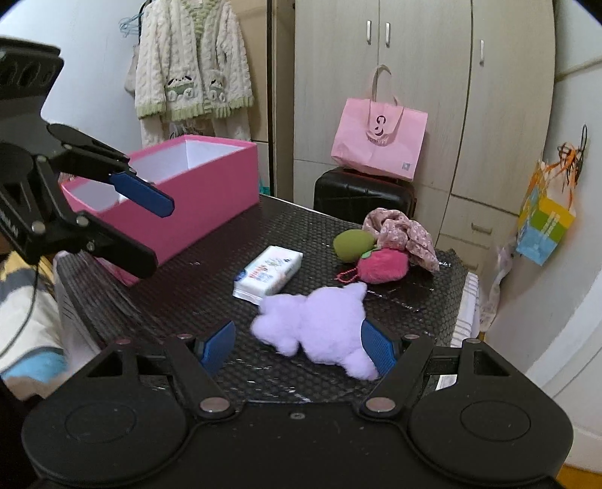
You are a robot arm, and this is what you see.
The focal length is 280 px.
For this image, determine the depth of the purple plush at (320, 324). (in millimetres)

~243 mm.

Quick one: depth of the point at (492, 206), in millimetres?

~918 mm.

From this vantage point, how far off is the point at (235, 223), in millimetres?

~448 mm.

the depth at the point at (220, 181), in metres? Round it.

~0.40 m.

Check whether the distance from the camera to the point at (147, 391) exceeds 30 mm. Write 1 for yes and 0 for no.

1

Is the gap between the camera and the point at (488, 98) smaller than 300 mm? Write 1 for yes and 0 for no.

0

